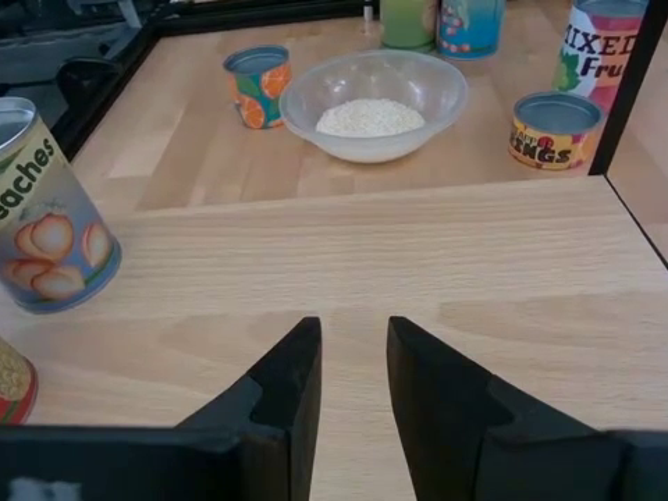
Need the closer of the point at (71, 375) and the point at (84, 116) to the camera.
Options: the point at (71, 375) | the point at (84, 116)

the point at (71, 375)

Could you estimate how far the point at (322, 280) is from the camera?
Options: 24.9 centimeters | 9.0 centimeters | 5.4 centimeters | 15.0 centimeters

24.9 centimeters

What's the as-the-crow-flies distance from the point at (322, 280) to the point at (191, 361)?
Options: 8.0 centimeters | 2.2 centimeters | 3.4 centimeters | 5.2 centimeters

8.0 centimeters

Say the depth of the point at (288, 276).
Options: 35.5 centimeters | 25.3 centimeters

25.3 centimeters

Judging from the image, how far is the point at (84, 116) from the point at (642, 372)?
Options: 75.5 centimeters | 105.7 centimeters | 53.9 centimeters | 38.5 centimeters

53.9 centimeters

